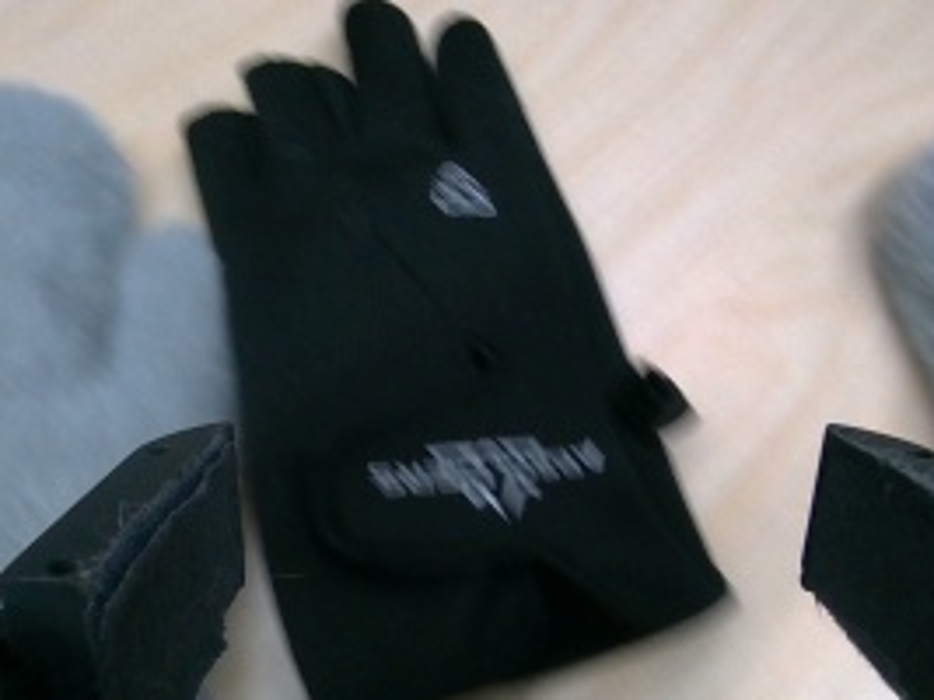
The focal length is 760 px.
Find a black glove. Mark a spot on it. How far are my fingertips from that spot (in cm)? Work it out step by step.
Where the fingertips would meet: pixel (523, 470), depth: about 11.4 cm
Black glove: pixel (480, 540), depth: about 14.9 cm
Ahead = object depth - fingertip depth = 14.9 - 11.4 = 3.5 cm
Right of the fingertips: about -0.5 cm
Down from the fingertips: about 1.6 cm
Total distance = sqrt(ahead^2 + right^2 + down^2) = sqrt(3.5^2 + (-0.5)^2 + 1.6^2) = 3.9 cm
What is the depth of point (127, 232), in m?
0.206
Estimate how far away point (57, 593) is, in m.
0.060
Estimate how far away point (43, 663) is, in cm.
6.1
